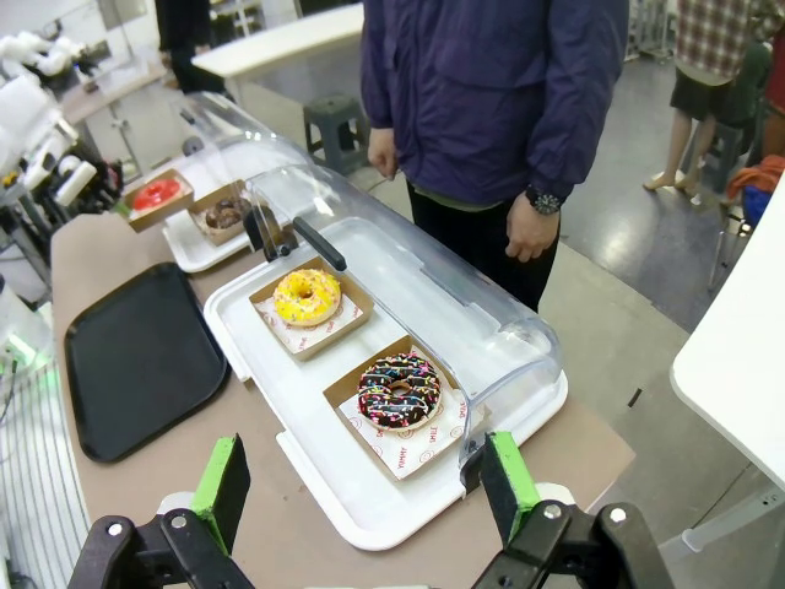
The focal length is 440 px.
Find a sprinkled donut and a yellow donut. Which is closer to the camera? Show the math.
Sprinkled donut: at (399, 392), depth ~ 48.5 cm
Yellow donut: at (307, 297), depth ~ 62.8 cm
Compare the depths: 48.5 < 62.8
Closer to the camera: sprinkled donut
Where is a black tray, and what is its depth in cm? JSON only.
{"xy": [145, 362], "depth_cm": 60.5}
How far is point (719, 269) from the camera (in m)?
1.68
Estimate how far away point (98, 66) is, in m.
2.48
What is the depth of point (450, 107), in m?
0.61
